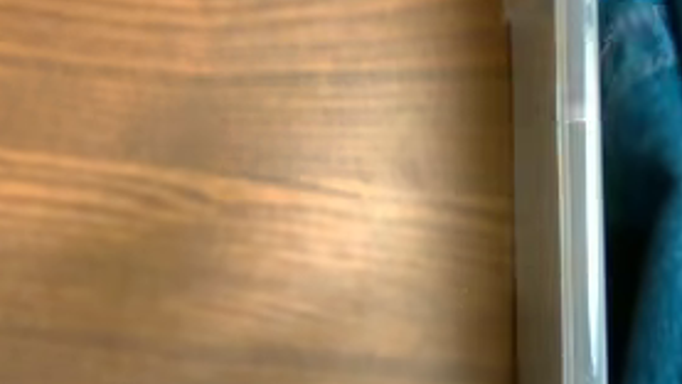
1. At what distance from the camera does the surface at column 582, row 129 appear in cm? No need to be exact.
22
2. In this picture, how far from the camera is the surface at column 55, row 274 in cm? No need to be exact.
34
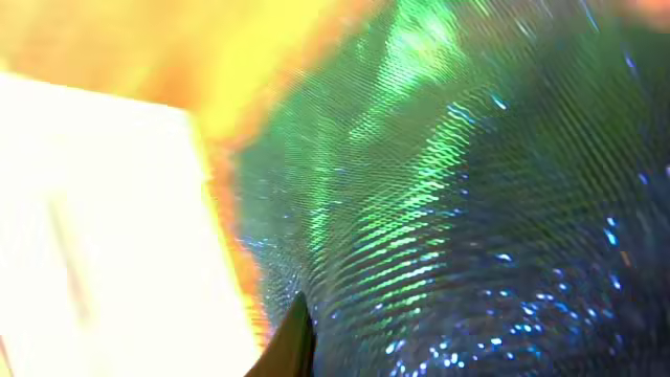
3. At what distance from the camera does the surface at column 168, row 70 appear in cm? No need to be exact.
28
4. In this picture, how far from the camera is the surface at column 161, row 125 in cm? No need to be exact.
29
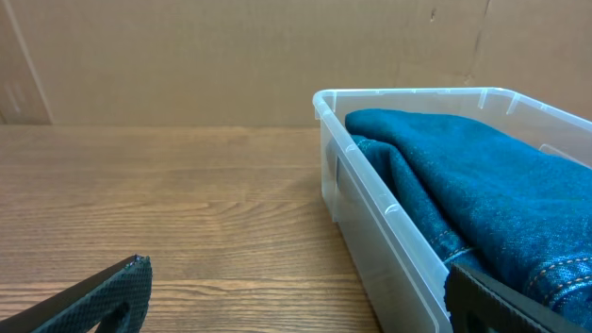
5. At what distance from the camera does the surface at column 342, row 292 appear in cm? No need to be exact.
29
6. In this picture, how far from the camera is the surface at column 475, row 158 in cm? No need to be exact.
26
